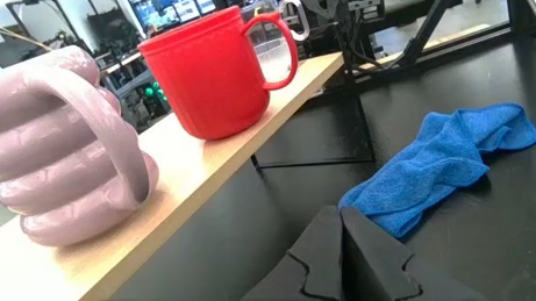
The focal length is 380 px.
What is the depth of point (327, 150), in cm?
57.0
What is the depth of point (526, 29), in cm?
69.2
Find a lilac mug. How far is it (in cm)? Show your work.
Location: (42, 129)
Endpoints: (1, 72), (99, 233)
Size in pixels = √((99 - 1)² + (233 - 72)²) = 188 px
Real size ≈ 10.0 cm
Depth = focal length · real size / size in pixels = 380 · 10.0 / 188 = 20.2 cm
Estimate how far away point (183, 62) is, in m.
0.278
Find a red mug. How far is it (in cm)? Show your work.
Location: (200, 57)
Endpoints: (205, 16), (250, 124)
Size in pixels = √((250 - 205)² + (124 - 16)²) = 117 px
Real size ≈ 8.9 cm
Depth = focal length · real size / size in pixels = 380 · 8.9 / 117 = 28.9 cm
